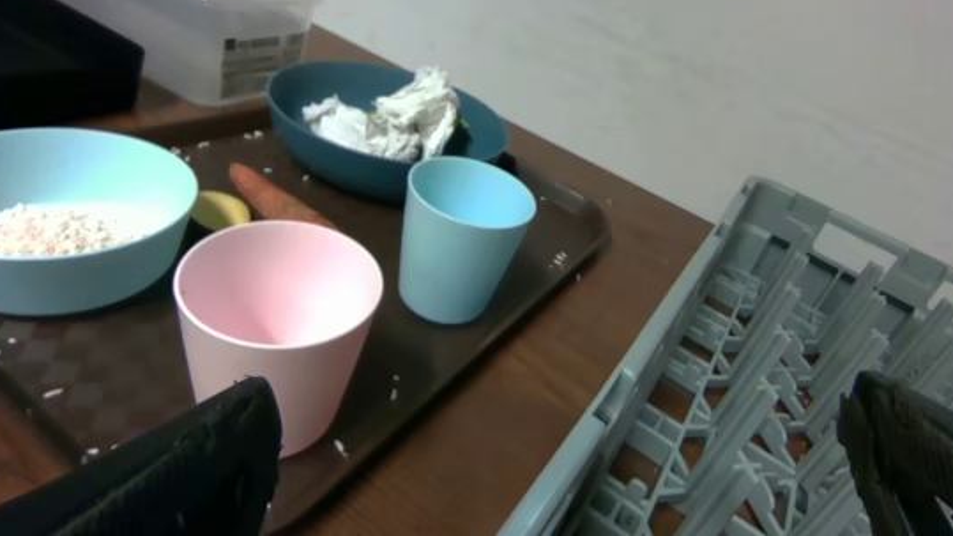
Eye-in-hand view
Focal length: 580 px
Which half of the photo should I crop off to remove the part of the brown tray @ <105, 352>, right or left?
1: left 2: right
1
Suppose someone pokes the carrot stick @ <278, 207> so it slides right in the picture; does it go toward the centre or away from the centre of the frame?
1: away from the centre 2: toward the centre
2
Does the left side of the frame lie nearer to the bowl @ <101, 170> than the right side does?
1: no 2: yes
2
